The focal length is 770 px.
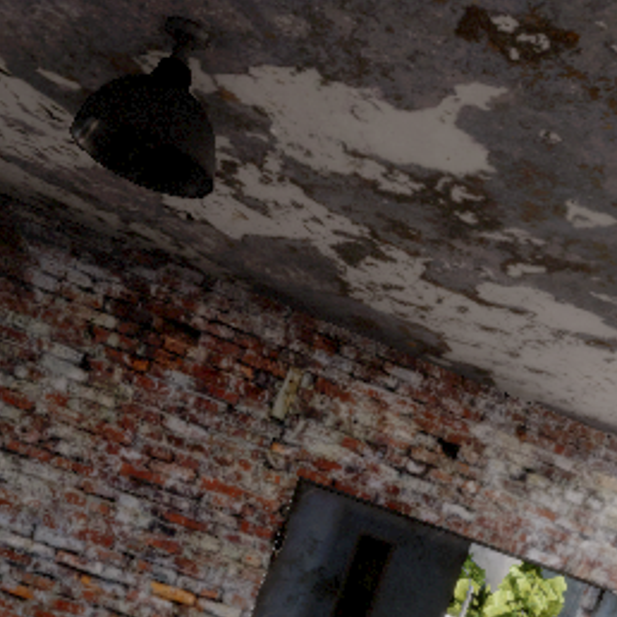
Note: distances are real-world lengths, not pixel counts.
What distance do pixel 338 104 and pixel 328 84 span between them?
0.09 m

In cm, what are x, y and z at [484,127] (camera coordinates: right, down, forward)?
(48, -47, 235)

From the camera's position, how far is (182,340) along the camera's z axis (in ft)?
16.0

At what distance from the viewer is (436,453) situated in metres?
5.16

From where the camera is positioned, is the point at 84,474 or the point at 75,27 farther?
the point at 84,474

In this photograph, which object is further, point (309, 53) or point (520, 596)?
point (520, 596)

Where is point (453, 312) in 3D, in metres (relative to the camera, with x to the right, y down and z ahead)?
(0.71, 0.06, 4.03)

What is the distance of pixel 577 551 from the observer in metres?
5.28

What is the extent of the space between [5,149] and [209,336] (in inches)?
63.9

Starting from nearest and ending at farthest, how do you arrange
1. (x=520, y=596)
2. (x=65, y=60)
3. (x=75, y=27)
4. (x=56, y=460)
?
(x=75, y=27) < (x=65, y=60) < (x=56, y=460) < (x=520, y=596)

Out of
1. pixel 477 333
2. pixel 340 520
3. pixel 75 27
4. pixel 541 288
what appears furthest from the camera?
pixel 340 520

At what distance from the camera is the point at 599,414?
5037mm

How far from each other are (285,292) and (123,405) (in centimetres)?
123

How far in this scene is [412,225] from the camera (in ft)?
10.4

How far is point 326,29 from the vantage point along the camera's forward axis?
2164 millimetres

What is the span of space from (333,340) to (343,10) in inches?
125

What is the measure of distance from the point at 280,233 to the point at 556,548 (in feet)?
10.2

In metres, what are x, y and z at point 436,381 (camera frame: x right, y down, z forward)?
(0.84, 0.52, 5.24)

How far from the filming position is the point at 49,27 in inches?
104

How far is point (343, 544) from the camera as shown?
190 inches

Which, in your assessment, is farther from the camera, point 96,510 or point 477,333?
point 96,510

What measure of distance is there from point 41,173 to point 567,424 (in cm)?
374

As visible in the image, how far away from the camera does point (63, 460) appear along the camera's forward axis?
4573 millimetres
